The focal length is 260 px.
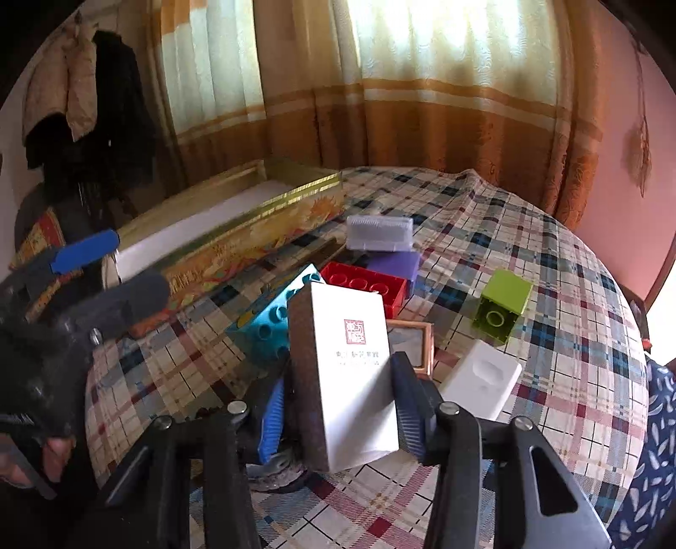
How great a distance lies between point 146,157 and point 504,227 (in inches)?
56.92

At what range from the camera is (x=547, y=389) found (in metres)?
0.115

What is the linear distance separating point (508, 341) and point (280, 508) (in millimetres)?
173

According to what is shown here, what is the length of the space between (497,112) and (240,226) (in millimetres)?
615

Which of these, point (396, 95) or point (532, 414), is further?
point (396, 95)

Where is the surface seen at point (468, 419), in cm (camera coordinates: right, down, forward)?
(4.0, 4.0, 6.7)

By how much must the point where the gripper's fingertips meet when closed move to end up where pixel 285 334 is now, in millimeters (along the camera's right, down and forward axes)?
(-32, -13, 12)

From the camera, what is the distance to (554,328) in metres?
0.148

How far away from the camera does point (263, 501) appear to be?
93 millimetres

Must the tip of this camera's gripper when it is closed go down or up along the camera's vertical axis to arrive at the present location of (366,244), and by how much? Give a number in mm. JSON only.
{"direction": "up", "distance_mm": 72}

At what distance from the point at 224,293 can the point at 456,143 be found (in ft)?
2.076

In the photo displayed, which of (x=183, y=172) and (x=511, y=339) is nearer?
(x=511, y=339)

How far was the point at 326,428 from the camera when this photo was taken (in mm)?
83

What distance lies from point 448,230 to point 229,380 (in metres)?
0.255

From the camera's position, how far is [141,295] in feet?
0.252

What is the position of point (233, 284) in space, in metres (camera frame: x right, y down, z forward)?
(-0.102, -0.006, 0.231)

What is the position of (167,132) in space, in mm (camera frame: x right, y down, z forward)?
(-1013, -927, 1048)

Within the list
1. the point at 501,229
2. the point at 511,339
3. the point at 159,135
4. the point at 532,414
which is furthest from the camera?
the point at 159,135

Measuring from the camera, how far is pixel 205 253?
0.195 meters

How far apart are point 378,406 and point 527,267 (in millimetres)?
209

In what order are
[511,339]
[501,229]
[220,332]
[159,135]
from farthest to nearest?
[159,135] > [501,229] > [220,332] > [511,339]

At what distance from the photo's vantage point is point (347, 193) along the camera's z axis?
1.175 feet

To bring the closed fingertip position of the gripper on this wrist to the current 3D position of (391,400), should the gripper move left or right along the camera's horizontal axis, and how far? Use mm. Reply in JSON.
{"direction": "right", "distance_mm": 20}

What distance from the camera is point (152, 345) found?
172 millimetres

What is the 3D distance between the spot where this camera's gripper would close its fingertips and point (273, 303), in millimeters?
51

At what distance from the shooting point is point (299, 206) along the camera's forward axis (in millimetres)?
251
